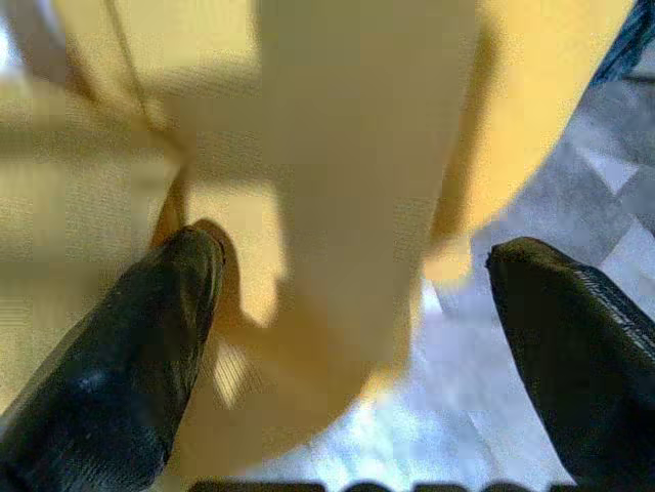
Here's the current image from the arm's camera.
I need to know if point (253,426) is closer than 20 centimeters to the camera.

Yes

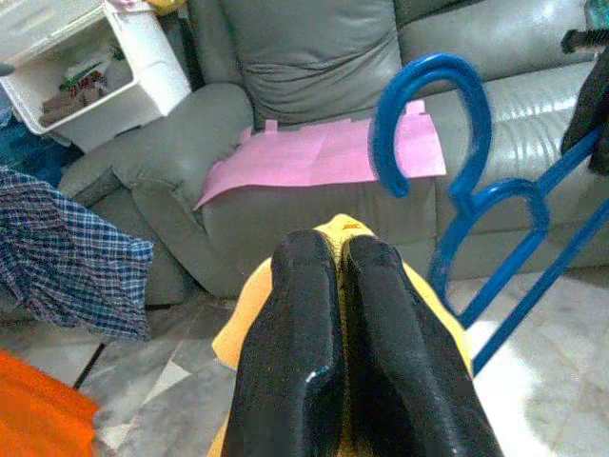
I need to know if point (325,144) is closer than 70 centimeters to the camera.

No

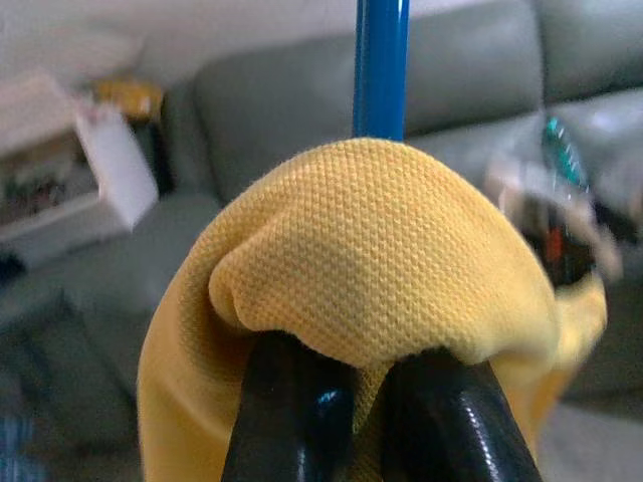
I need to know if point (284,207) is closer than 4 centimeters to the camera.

No

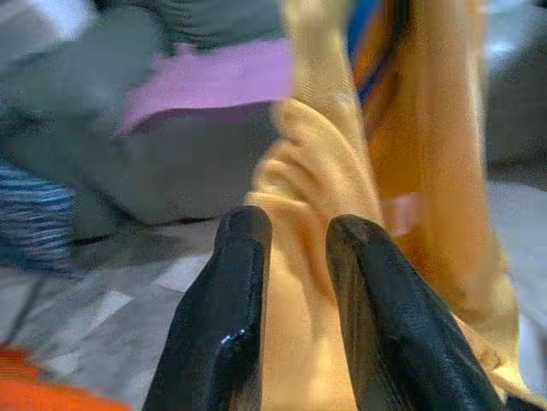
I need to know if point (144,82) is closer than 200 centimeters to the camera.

Yes

